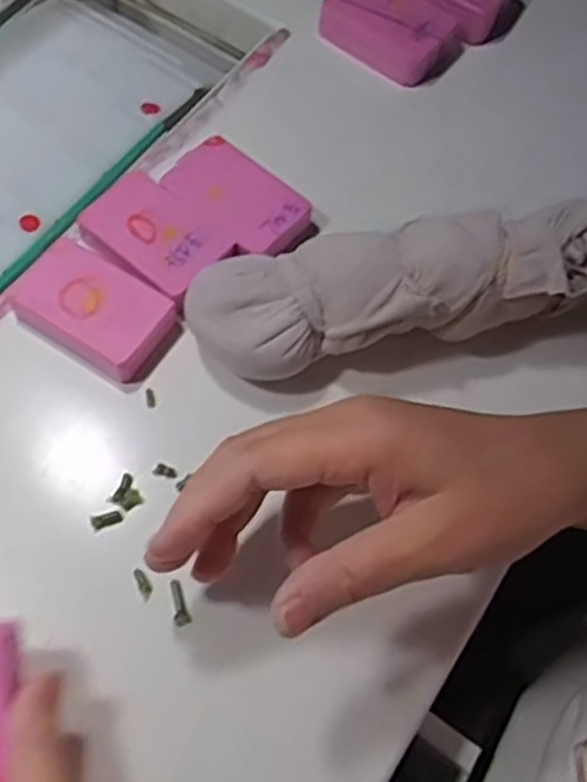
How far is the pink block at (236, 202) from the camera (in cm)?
41.3
